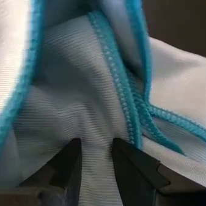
- If I'm looking through this camera, how far away is the towel seen at (93, 131), in centimeters? Digits only.
= 10.3
- What planar move lines the claw up with the towel seen at (93, 131), no forward motion, in centimeters? Digits only. Positive means left and up.
= [0.3, 1.1]
